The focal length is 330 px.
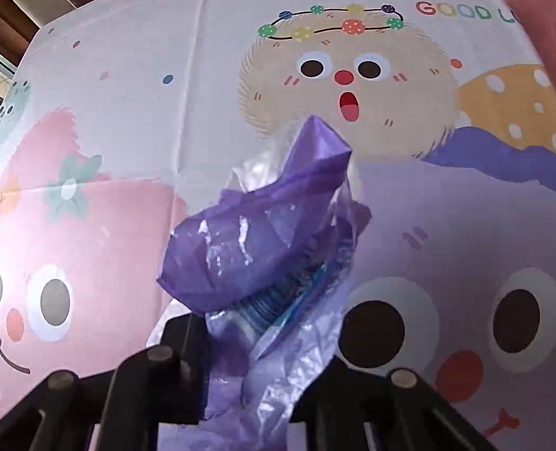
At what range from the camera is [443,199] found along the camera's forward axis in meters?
0.184

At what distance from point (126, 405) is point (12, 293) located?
0.280 metres

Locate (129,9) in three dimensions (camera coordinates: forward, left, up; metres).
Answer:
(0.302, 0.174, 0.267)

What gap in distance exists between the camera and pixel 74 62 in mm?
296

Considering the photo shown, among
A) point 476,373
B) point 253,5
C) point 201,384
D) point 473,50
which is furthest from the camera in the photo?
point 253,5

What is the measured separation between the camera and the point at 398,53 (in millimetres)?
216

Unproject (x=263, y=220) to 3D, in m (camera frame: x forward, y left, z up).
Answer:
(0.087, 0.004, 0.001)

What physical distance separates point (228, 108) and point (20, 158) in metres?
0.253

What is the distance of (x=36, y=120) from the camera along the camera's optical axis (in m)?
0.283

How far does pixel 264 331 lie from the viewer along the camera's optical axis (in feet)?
0.288

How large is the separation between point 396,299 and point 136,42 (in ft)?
1.093

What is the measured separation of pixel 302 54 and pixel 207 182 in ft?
0.416

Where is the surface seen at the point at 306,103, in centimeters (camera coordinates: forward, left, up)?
(21.9, -2.2, 8.6)

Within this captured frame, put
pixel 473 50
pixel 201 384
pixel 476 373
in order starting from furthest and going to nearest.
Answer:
pixel 473 50 > pixel 476 373 > pixel 201 384

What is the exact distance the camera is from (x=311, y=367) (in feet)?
0.253

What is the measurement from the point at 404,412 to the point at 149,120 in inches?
10.27

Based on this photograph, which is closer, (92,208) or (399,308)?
(399,308)

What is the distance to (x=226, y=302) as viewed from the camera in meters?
0.090

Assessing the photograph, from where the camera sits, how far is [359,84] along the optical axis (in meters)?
0.215

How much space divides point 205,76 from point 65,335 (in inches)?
9.61

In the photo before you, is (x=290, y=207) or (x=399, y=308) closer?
(x=290, y=207)

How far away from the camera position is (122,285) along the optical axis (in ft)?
0.689

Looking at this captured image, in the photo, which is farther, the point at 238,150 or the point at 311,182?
the point at 238,150
